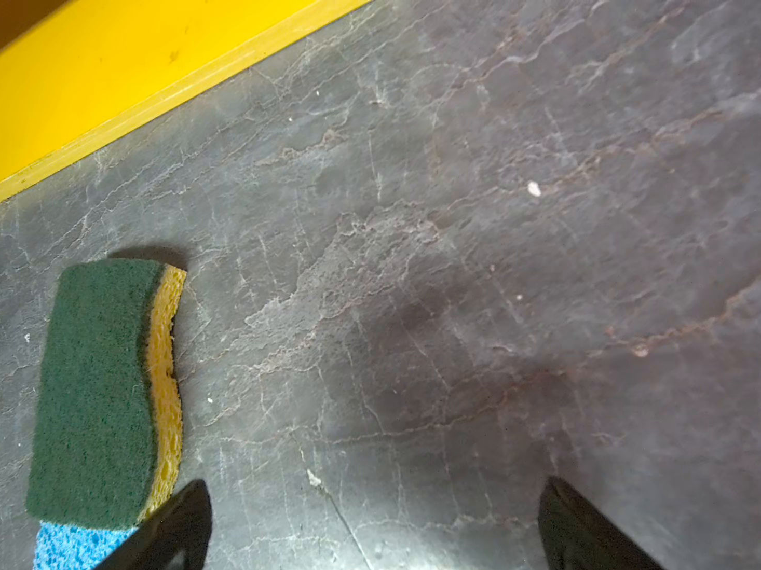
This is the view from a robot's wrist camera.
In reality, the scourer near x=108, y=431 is 0.068 m wide.
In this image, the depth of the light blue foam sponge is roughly 0.158 m.
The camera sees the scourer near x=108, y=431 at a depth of 0.152 m.
